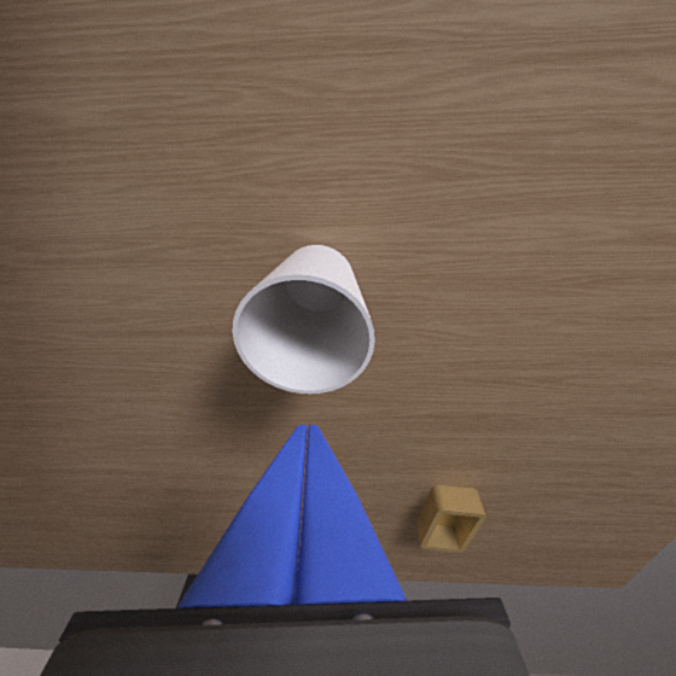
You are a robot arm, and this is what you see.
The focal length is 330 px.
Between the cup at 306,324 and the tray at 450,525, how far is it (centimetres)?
That's roughly 40.0 cm.

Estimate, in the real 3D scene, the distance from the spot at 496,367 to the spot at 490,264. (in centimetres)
Roughly 10.9 cm.

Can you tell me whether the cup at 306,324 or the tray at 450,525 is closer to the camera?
The cup sits closer.

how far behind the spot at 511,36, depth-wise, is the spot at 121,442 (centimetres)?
22.0 cm more distance.

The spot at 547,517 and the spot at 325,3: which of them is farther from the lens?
Probably the spot at 547,517.

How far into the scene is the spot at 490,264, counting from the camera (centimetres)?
It's roughly 26.4 cm from the lens.

